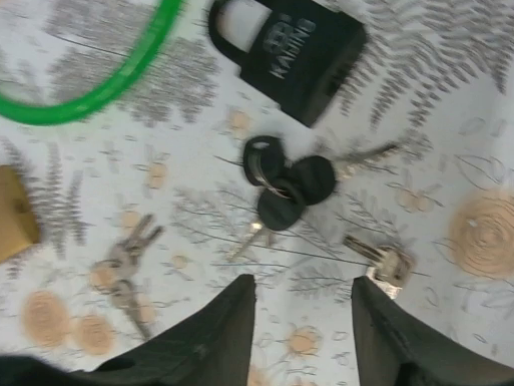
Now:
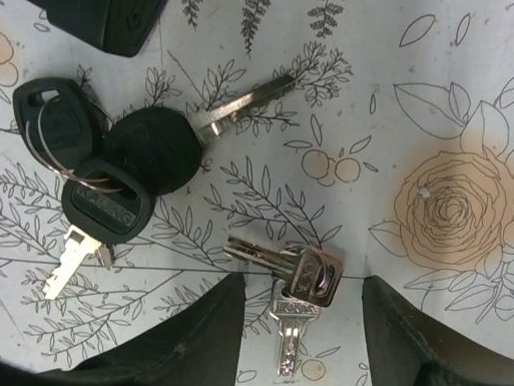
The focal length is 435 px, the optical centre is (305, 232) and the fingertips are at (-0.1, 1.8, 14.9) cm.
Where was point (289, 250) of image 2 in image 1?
[382, 249]
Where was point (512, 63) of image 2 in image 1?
out of view
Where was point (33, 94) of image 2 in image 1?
[253, 144]
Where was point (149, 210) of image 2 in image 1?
[303, 212]
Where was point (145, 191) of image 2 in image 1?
[303, 201]
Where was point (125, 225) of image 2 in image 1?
[288, 220]
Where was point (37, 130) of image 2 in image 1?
[252, 162]
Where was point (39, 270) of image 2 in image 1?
[227, 245]
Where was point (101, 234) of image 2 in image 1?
[273, 225]
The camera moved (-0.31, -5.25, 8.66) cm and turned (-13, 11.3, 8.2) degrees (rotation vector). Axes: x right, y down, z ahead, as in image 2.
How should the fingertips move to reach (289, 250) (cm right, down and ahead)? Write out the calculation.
Match in image 1: (382, 249)
Lens distortion: small
Corrected for the turn = (382, 249) rotated by (13, -11.3, -8.2) degrees = (290, 145)
Shift in y = 145 - 250 = -105 px
Pixels from centre = 145 - 232 = -87 px
Depth = (focal length * move down - pixels from centre * move ahead) / shift = (435 * (-5.25) - (-87) * 8.66) / (-105) = (-2283.75 - (-753.42)) / (-105) = -1530.33 / (-105) = 14.6 cm
Right of the camera = (x - centre x) * depth / focal length = (289 - 305) * 14.6 / 435 = -0.5 cm
Down from the camera = (y - centre y) * depth / focal length = (250 - 232) * 14.6 / 435 = 0.6 cm
From the fingertips = (right, down, depth) - fingertips = (-0.5, 0.6, 14.6) - (-0.1, 1.8, 14.9) = (-0.4, -1.2, -0.3) cm
Is that point where the fingertips would close? maybe
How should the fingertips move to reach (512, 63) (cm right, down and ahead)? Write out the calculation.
Match in image 1: out of view, so can't triangulate
Depth ~ 13.0 cm
Right of the camera = (x - centre x) * depth / focal length = (512 - 305) * 13.0 / 435 = 6.2 cm
Down from the camera = (y - centre y) * depth / focal length = (63 - 232) * 13.0 / 435 = -5.1 cm
From the fingertips = (right, down, depth) - fingertips = (6.2, -5.1, 13.0) - (-0.1, 1.8, 14.9) = (6.3, -6.9, -1.9) cm
Is that point where the fingertips would close? no
